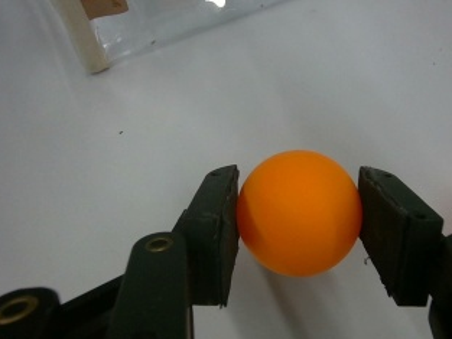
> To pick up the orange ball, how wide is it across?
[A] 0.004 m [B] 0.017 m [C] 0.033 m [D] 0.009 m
C
